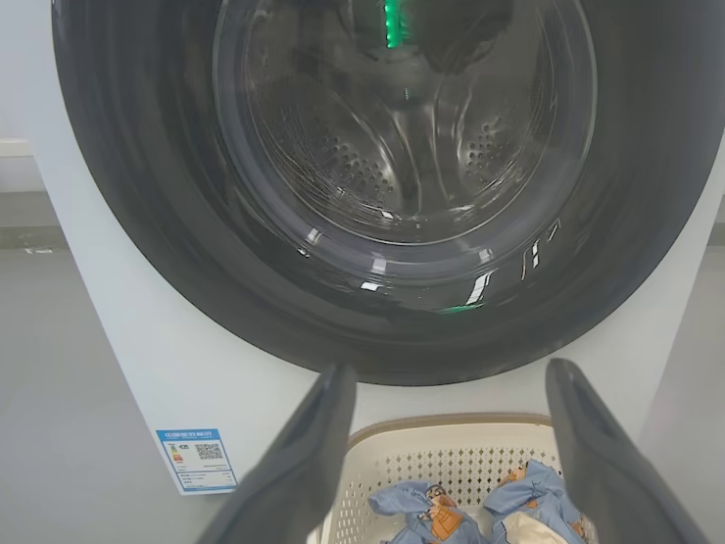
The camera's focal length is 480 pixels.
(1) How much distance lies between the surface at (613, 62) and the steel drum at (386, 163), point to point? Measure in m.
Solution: Estimated: 0.210 m.
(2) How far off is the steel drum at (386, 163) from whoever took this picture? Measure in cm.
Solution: The steel drum at (386, 163) sits about 46.5 cm away.
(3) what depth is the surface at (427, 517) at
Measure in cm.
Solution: The depth is 46.2 cm.
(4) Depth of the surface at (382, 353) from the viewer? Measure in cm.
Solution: Roughly 45.9 cm.
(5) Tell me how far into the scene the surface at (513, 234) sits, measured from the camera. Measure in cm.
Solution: Estimated at 45.5 cm.
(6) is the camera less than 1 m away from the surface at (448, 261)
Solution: Yes.
